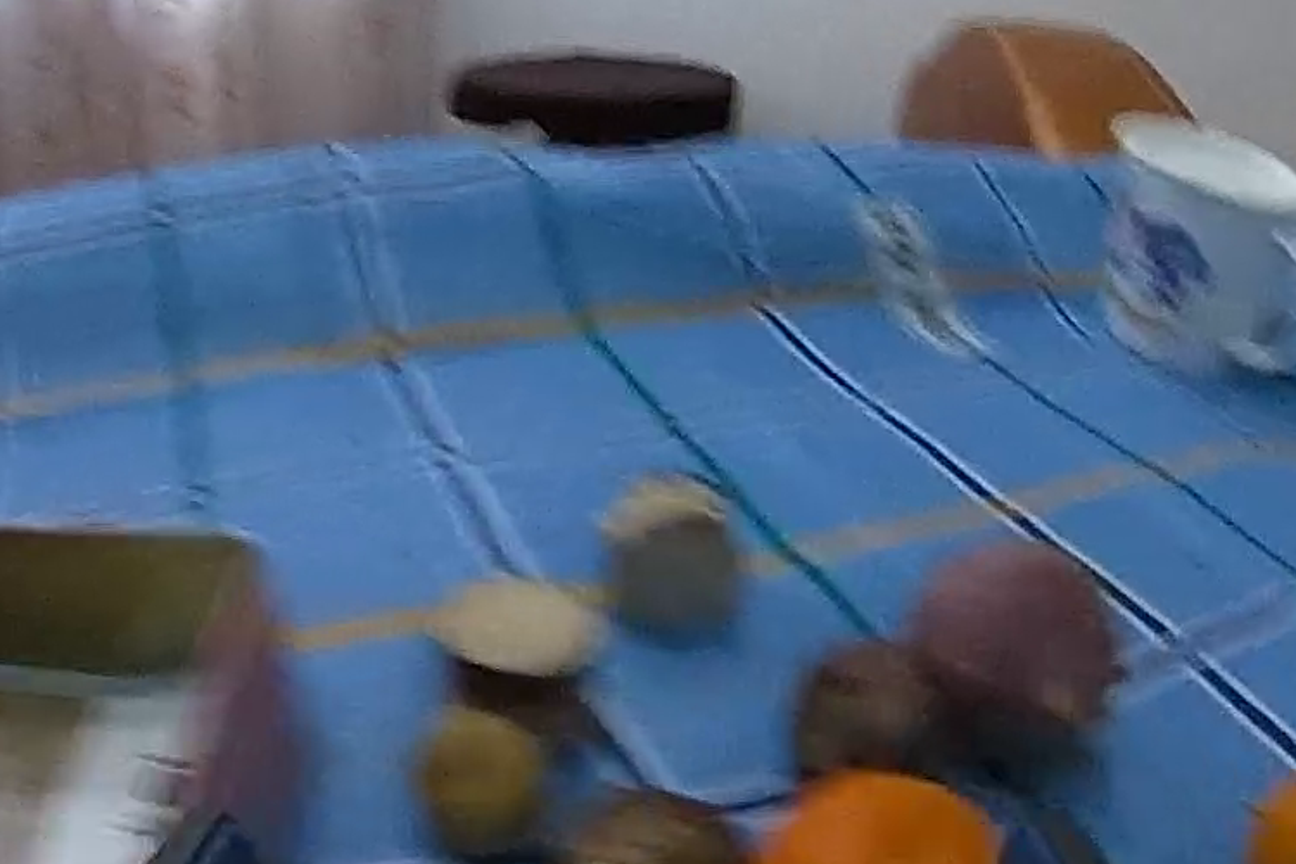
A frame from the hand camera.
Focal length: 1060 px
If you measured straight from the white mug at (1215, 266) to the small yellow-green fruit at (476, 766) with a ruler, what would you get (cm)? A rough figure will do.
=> Around 39 centimeters
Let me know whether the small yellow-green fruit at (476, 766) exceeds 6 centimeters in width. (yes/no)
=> No
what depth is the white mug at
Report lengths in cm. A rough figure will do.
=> Around 40 centimeters
